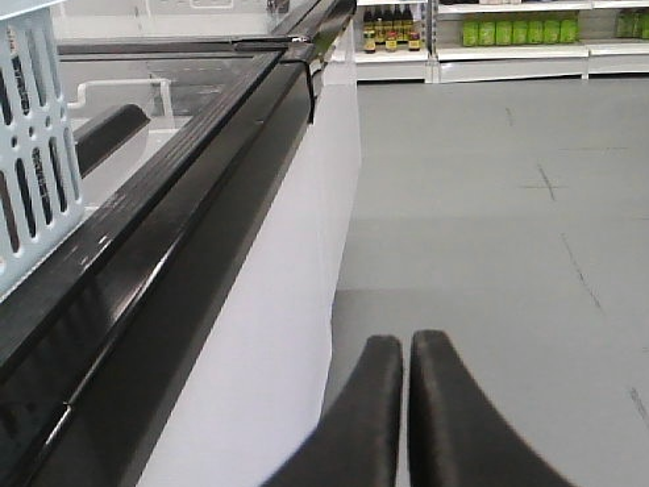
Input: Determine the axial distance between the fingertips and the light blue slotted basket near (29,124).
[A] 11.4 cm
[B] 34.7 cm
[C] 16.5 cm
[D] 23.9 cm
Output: D
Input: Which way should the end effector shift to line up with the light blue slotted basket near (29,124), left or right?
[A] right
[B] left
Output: B
